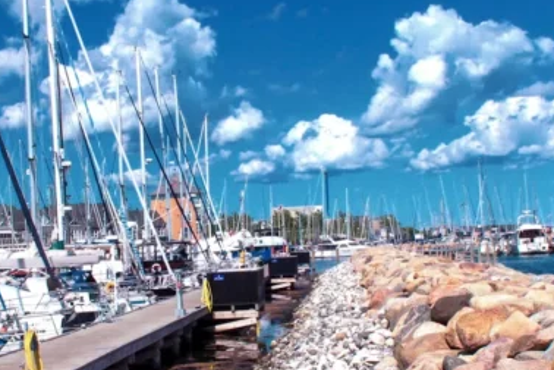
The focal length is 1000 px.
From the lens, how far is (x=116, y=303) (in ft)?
95.8

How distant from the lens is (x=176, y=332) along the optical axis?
91.8ft

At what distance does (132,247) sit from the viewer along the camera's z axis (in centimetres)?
3737

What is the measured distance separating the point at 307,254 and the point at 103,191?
141 ft

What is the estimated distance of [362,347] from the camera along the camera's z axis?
72.9ft

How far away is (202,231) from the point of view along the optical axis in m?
52.6

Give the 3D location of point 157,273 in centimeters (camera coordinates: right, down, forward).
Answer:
(-517, 383, 4298)

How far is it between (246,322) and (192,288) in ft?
22.2

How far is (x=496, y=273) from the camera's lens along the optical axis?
36.9 m

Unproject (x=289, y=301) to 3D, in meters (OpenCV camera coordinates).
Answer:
(0.61, 5.86, 50.13)

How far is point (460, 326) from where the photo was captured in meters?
15.7

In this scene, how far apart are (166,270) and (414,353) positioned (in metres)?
27.8

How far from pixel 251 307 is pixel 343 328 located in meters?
8.74

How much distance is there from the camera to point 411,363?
16234mm

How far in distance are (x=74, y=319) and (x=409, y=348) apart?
12382mm

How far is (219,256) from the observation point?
49999mm

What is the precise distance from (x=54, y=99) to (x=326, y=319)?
1207 cm

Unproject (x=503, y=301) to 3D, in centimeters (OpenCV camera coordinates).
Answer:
(413, 213, 1835)
